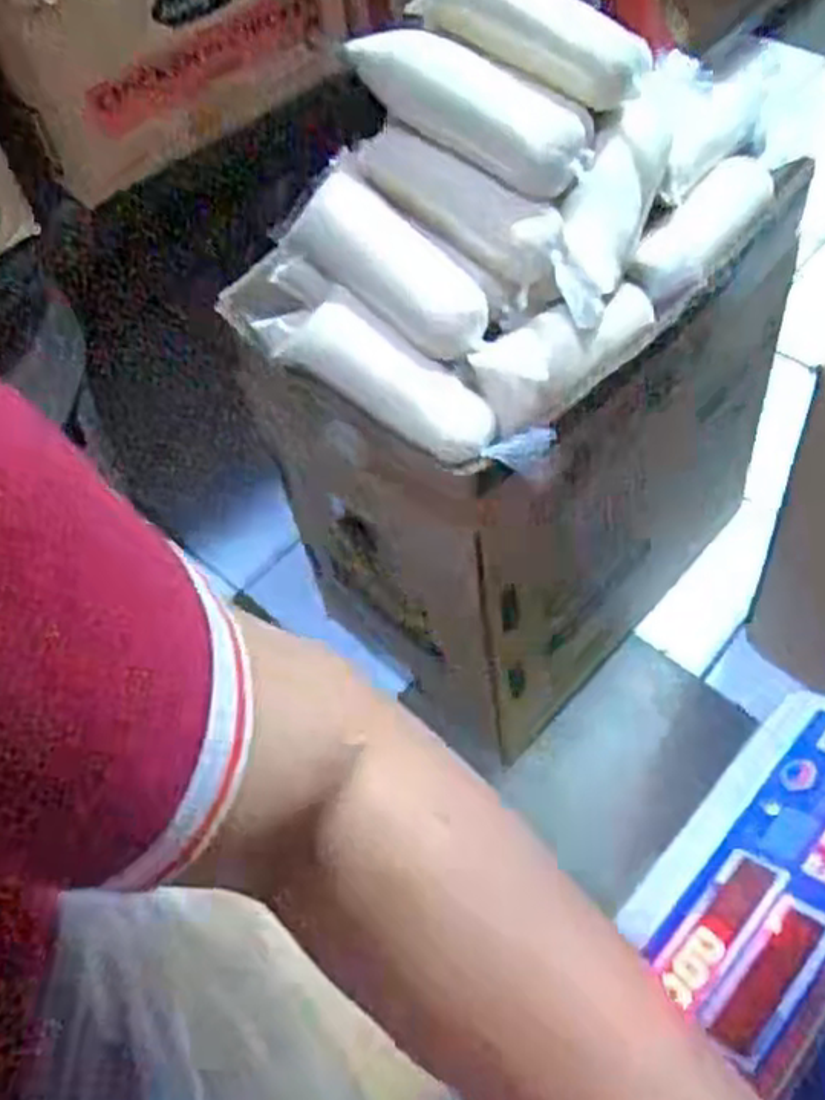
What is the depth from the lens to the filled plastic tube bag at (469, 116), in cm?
57.0
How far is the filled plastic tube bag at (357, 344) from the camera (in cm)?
59.7
